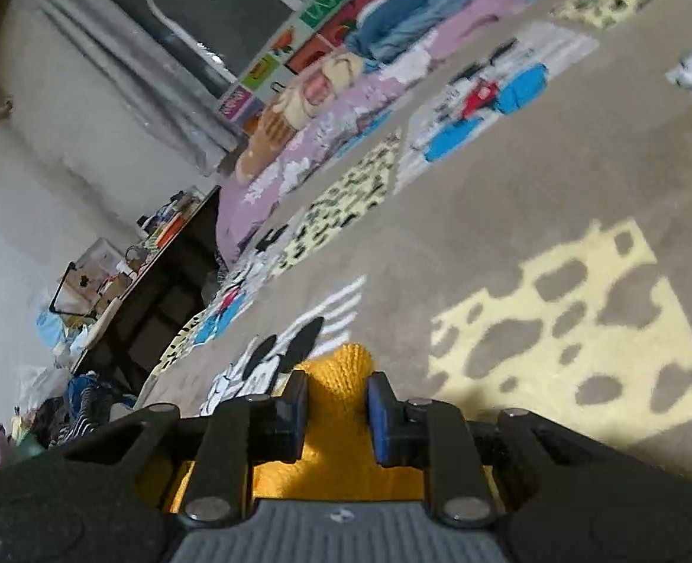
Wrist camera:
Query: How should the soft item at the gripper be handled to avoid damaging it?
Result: Grip gently and avoid snagging the material.
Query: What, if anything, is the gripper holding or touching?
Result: The gripper has a mustard-yellow knitted fabric item between its jaws.
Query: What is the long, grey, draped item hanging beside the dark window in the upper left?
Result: It is a grey curtain.
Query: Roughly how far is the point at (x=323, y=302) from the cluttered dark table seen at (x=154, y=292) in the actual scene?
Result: 1993 mm
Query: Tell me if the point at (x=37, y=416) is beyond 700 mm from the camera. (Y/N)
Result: Y
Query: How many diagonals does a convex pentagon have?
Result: A convex pentagon has five diagonals.
